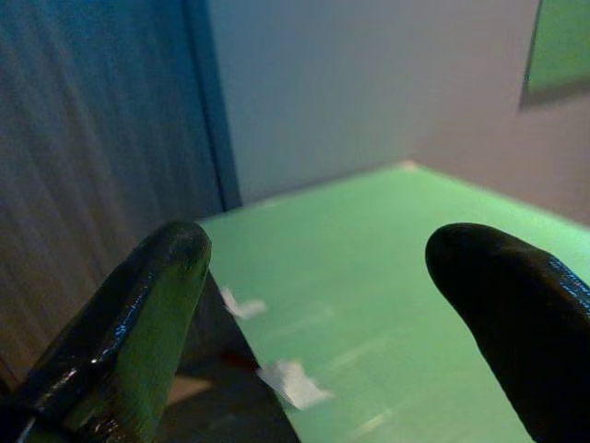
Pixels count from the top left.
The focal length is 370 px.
Input: Let me know the depth of pixel <51, 107>.
Output: 0.612 m
Input: How far is pixel <140, 103> from me, looking through this camera?
Output: 0.662 m
Input: how far away is pixel <292, 413> from the camera in this shot
Output: 0.286 m
Input: Is pixel <131, 174> less than 0.5 m out from the lens? (Y/N)
Output: N
Input: How far is pixel <505, 257> from where the picture was taken?
Output: 0.075 m
Input: From this vantage point, how far off is pixel <346, 279>?
Output: 0.428 m
